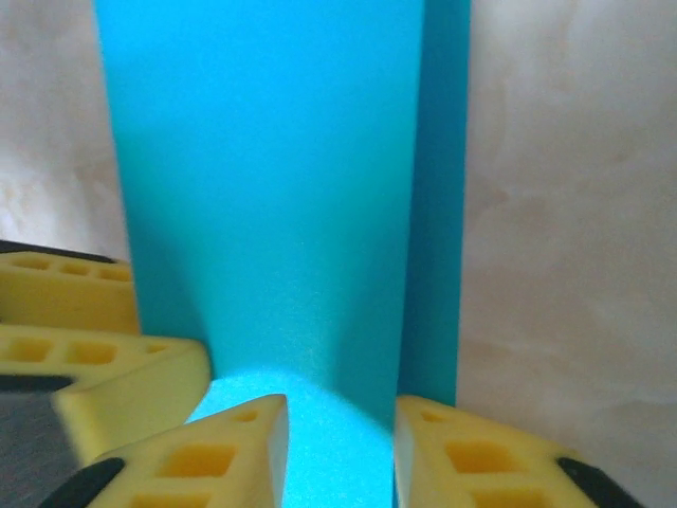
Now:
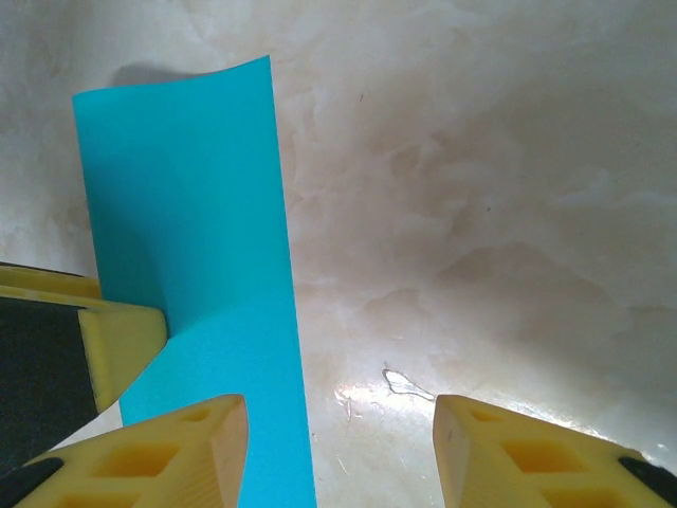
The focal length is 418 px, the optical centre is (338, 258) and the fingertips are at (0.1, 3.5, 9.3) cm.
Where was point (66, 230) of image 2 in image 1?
[92, 190]
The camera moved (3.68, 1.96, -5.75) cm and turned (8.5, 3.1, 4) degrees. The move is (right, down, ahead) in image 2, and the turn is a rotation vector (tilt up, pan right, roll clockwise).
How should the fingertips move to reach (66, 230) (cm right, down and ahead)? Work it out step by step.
Same point in image 1: (92, 190)
Lens distortion: small
Without the rotation = (92, 190) rotated by (-8.5, -3.1, -4) degrees = (61, 270)
Shift in y = 270 - 230 = 40 px
Pixels from centre = 270 - 258 = 12 px
Depth = (focal length × move down - pixels from centre × move ahead) / shift = (418 × 1.96 - 12 × (-5.75)) / 40 = (819.28 - (-69)) / 40 = 888.28 / 40 = 22.2 cm
Right of the camera ≈ -14.7 cm
Down from the camera ≈ -1.5 cm
From the fingertips = (right, down, depth) - fingertips = (-14.7, -1.5, 22.2) - (0.1, 3.5, 9.3) = (-14.8, -5.0, 12.9) cm
If I closed now, would that point be between the fingertips? no
